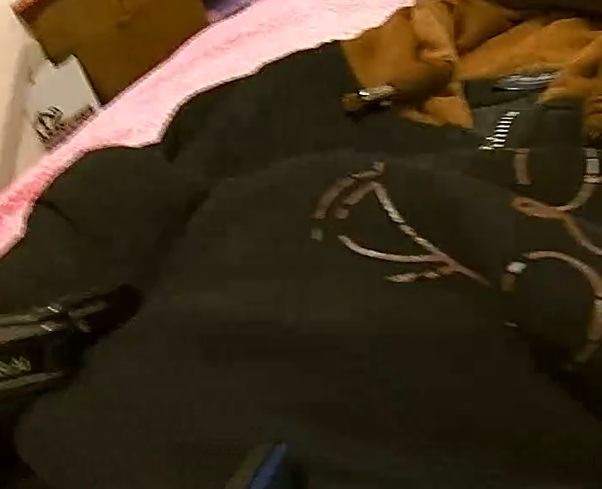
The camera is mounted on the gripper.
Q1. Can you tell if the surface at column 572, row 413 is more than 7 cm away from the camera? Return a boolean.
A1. true

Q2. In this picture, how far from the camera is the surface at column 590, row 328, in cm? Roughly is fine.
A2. Somewhere near 10 cm.

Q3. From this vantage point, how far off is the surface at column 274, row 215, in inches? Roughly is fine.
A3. Somewhere near 6 in.

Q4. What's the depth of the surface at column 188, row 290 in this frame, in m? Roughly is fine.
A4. Somewhere near 0.17 m.

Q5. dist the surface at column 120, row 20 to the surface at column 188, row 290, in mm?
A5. Looks like 1466 mm.

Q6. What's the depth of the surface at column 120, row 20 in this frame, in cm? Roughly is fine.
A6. That's 137 cm.

